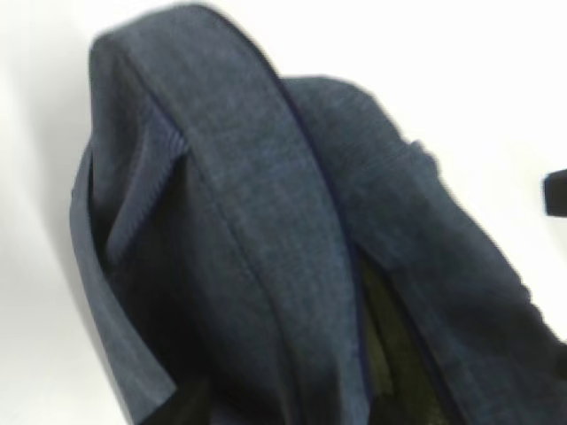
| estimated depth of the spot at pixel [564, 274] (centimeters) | 48.9 |
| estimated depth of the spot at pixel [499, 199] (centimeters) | 47.3 |
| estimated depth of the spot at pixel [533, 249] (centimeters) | 47.8 |
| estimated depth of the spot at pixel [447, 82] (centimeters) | 48.2 |
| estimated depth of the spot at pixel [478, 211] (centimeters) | 45.7 |
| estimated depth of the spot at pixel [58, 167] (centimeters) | 30.9 |
